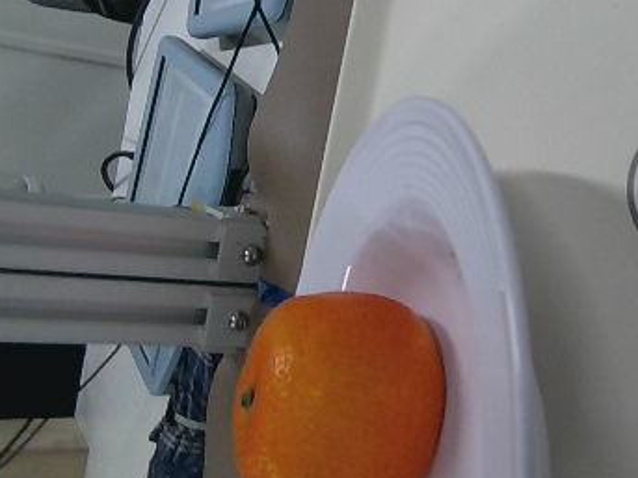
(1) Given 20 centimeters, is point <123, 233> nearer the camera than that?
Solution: no
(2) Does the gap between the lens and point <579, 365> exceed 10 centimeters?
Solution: yes
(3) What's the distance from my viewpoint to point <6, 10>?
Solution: Roughly 212.6 centimeters from the viewpoint.
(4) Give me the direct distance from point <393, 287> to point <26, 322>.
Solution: Best guess: 18.7 centimeters.
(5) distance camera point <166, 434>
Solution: It's roughly 71.0 centimeters from the lens.
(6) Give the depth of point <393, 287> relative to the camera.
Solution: Maybe 27.0 centimeters.
